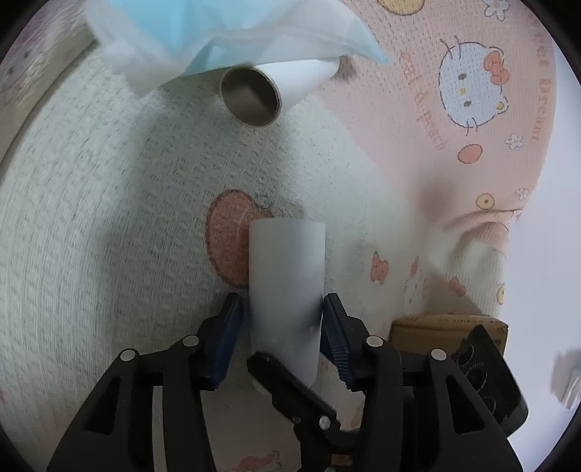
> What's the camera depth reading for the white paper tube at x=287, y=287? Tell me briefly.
11.1 centimetres.
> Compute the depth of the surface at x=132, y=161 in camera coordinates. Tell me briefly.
It's roughly 8.3 centimetres from the lens.
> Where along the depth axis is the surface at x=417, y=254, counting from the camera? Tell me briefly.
It's about 37.5 centimetres away.
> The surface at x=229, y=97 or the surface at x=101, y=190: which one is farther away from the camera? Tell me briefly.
That would be the surface at x=229, y=97.
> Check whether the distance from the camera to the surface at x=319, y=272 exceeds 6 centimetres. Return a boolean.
True
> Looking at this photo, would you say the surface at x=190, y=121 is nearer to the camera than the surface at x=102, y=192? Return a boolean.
False
